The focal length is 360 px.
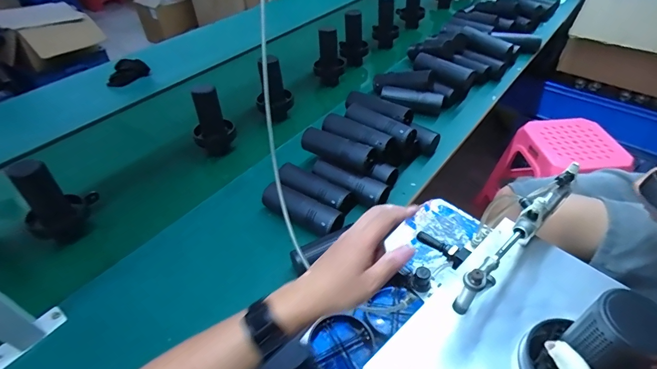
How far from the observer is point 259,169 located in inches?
31.59

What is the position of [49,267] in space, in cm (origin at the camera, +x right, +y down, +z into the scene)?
(-54.6, 16.4, 70.1)

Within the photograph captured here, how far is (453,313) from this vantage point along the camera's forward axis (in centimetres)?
42.0

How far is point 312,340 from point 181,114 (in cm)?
86.2

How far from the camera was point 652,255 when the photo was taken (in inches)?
22.73

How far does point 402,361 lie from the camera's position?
38.6cm

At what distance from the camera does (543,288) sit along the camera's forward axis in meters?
0.44

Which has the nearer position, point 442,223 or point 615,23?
point 442,223

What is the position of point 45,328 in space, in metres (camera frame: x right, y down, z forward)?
(-0.444, 0.225, 0.561)

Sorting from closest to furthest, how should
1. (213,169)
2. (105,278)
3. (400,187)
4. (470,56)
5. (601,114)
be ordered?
(105,278) < (400,187) < (213,169) < (470,56) < (601,114)

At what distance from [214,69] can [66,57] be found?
4.763 ft

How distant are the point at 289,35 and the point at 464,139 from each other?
86.7 cm

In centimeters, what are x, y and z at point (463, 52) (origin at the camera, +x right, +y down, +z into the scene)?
(43.1, -42.3, 114.5)

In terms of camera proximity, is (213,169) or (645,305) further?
(213,169)

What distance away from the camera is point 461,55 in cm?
114.7

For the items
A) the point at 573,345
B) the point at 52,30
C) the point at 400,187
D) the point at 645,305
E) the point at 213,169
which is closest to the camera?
the point at 645,305

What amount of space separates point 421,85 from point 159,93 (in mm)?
776

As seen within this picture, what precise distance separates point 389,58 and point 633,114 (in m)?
1.04

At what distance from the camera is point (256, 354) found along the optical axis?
0.37 m

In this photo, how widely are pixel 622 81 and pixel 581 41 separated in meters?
0.24

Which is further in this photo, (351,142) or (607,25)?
(607,25)

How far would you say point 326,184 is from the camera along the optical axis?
716 millimetres

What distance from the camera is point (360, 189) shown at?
70.8 cm
